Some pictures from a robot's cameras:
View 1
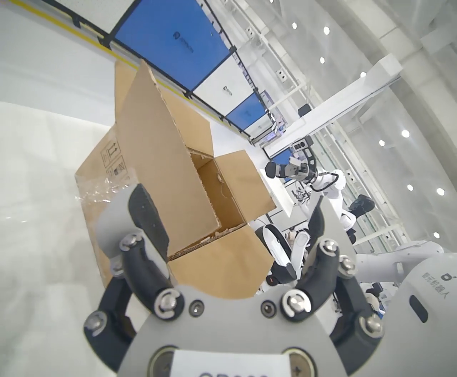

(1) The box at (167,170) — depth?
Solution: 20 cm
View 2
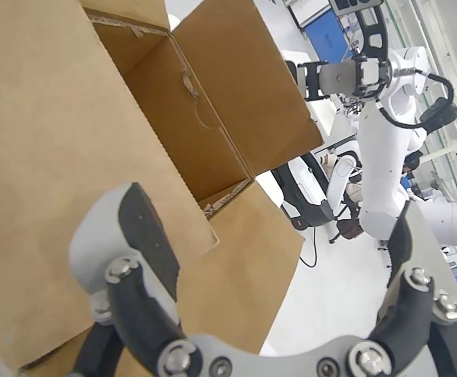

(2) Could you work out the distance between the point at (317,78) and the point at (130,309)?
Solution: 34 cm
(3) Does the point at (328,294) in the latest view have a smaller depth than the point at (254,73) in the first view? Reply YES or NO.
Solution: YES
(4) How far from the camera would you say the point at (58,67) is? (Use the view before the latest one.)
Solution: 115 cm
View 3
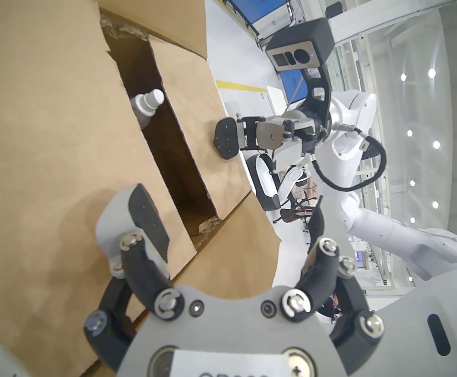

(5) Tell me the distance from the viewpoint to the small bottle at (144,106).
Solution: 19 cm
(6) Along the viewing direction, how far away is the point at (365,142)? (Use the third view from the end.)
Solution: 590 cm
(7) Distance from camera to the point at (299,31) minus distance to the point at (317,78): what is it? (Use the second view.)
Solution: 527 cm
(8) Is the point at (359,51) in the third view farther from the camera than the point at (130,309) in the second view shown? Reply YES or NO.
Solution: YES
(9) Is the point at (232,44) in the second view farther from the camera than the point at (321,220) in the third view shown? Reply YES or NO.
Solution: YES
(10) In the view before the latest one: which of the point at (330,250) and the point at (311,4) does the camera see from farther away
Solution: The point at (311,4)
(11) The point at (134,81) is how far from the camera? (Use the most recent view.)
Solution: 22 cm
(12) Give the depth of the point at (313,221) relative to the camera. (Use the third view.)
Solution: 11 cm
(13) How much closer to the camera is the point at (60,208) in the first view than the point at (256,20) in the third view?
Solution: 340 cm
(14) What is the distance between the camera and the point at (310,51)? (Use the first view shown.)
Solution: 574 cm
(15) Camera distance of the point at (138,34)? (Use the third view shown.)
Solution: 16 cm
